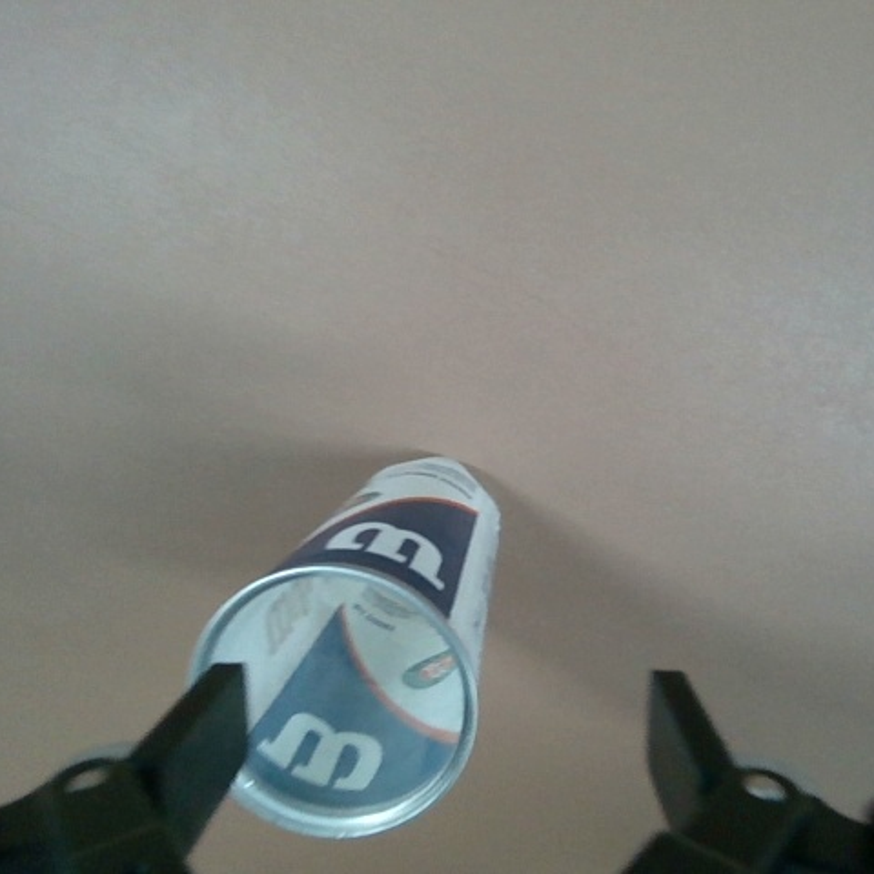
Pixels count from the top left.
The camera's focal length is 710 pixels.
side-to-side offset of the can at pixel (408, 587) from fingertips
left by 1.3 cm
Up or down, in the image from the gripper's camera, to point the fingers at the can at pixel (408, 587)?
up
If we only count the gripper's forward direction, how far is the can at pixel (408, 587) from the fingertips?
3.5 cm
